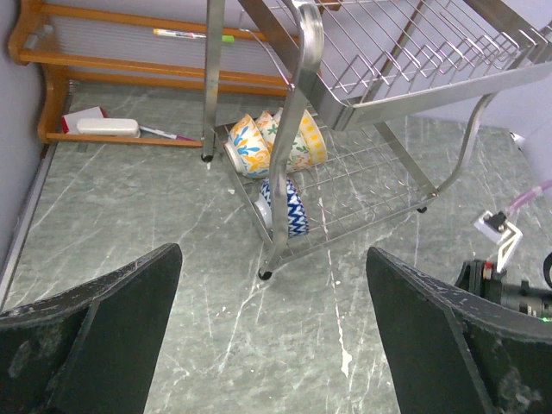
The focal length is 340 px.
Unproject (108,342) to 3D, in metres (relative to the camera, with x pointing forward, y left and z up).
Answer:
(0.081, 0.040, -0.032)

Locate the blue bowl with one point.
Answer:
(291, 204)

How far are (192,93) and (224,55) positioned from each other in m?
0.125

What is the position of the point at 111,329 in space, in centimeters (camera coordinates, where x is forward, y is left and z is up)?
(8.3, 4.0, -3.0)

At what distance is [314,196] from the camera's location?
2.257 feet

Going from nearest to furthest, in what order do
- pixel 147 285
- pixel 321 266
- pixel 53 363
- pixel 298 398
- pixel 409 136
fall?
1. pixel 53 363
2. pixel 147 285
3. pixel 298 398
4. pixel 321 266
5. pixel 409 136

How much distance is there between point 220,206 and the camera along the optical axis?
0.630m

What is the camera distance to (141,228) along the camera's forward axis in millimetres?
577

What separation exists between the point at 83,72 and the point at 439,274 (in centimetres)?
83.1

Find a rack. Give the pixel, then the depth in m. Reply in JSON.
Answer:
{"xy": [302, 78], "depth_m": 0.283}

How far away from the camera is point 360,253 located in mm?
645

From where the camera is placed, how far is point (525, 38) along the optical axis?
43.5 cm

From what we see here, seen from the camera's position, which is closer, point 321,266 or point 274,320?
point 274,320

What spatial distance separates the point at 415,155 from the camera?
817 millimetres

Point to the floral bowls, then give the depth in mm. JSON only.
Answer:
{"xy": [260, 142], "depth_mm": 540}

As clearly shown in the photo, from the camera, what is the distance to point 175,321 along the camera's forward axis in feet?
1.691

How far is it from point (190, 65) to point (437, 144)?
62.4cm

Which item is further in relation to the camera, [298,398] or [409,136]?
[409,136]

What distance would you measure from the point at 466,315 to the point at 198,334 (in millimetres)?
491

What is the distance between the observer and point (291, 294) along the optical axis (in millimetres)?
575
